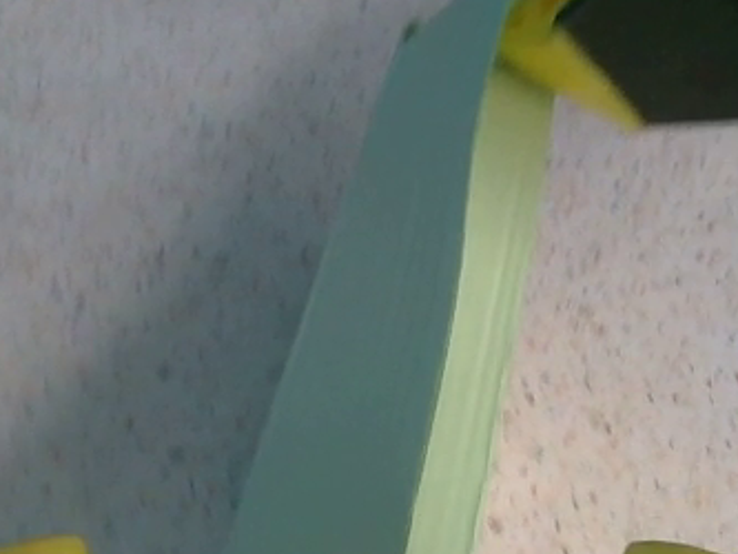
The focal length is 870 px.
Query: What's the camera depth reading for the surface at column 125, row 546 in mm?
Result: 231 mm
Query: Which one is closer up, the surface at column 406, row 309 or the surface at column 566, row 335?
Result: The surface at column 406, row 309
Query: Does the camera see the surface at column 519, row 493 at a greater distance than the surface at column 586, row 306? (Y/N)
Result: N
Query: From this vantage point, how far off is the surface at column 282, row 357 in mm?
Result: 273 mm
